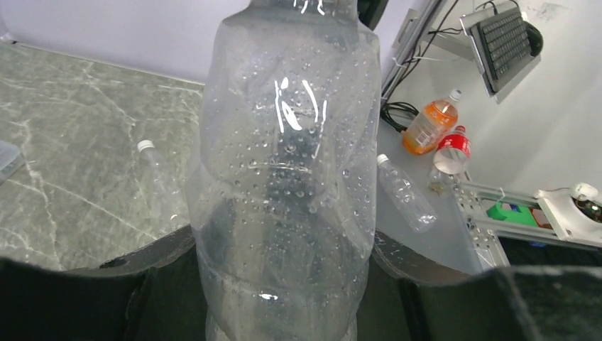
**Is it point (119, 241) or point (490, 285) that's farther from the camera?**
Point (119, 241)

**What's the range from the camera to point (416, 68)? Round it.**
~107 cm

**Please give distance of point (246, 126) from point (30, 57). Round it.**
~96 cm

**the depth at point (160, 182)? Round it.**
~61 cm

